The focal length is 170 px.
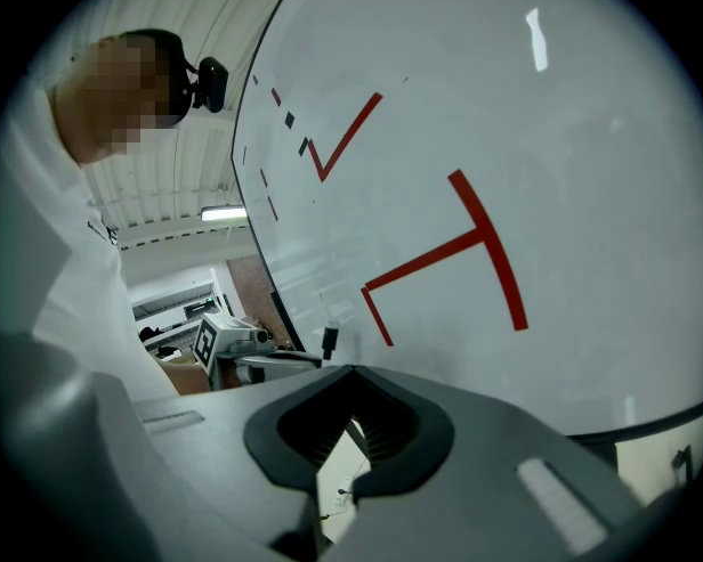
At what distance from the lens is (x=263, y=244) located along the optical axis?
0.459 meters

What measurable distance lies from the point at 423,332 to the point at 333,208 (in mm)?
172

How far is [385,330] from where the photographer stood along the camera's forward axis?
0.665 feet

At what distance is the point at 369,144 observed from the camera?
13.4 cm

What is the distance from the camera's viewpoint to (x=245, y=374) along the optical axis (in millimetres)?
170

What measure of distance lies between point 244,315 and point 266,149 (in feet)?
20.565

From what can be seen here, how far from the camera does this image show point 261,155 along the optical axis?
0.306m

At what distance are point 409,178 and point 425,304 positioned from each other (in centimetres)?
11.1

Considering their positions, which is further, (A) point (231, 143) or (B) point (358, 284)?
(A) point (231, 143)

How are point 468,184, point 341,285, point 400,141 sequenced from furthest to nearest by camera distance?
1. point 341,285
2. point 400,141
3. point 468,184

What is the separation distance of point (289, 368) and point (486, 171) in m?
0.244

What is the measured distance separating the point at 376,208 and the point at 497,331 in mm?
149

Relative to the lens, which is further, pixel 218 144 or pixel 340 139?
pixel 218 144

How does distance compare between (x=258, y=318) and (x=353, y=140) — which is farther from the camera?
(x=258, y=318)

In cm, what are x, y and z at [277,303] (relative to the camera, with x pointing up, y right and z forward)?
(-6.8, -22.0, 49.4)

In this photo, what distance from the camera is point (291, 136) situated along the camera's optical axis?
0.211m

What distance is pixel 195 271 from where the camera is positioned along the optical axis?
2.917 metres

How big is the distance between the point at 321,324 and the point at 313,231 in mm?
180

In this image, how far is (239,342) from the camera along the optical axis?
8.07 inches

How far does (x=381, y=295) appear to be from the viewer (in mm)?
188

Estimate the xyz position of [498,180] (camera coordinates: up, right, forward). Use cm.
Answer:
(6.3, 9.1, 7.8)

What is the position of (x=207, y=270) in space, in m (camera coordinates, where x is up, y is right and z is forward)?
(0.214, -3.117, 3.118)

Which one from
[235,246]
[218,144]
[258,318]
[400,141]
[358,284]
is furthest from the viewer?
[258,318]
